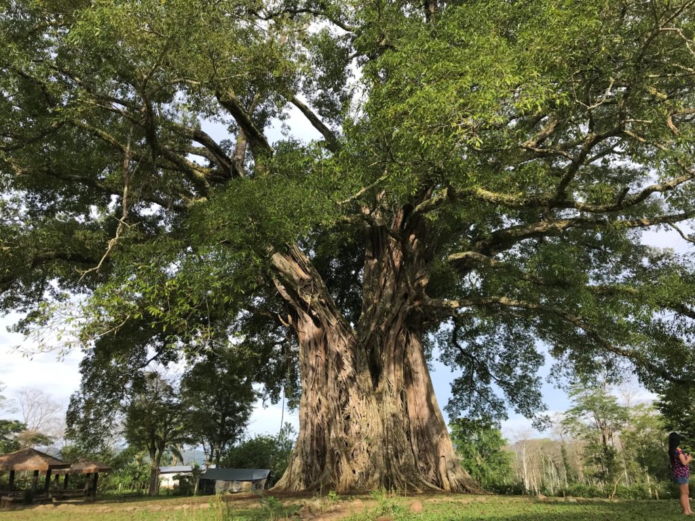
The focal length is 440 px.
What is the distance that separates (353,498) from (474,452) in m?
17.6

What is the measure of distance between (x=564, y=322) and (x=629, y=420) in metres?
24.0

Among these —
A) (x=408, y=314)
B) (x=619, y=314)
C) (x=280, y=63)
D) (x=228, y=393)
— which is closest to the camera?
(x=619, y=314)

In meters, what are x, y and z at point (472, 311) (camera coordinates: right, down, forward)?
(2.68, 1.09, 9.47)

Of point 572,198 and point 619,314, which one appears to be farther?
point 572,198

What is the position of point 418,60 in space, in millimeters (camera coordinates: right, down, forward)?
(1055, -2984, 6555)

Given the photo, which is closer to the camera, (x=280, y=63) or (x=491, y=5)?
(x=491, y=5)

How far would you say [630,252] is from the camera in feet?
37.2

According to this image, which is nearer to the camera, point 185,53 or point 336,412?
point 185,53

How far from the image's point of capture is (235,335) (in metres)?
7.21

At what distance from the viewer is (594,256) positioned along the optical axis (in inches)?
479

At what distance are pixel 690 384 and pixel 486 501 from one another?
4388 millimetres

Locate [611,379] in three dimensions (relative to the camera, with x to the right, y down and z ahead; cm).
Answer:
(597, 270, 998)

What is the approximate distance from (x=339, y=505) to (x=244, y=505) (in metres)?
1.54

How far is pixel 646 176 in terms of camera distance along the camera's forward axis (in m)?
10.8

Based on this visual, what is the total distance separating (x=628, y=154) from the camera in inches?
273

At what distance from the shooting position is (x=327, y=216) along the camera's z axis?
7.21 meters

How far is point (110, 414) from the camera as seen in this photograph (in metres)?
15.3

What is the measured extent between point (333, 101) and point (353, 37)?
5.93 ft

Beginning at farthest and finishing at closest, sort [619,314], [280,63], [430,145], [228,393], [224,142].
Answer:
[228,393] > [224,142] > [280,63] > [619,314] > [430,145]

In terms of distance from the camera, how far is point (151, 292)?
6.75m

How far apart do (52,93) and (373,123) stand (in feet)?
18.6

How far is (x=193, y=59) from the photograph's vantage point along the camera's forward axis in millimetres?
6980
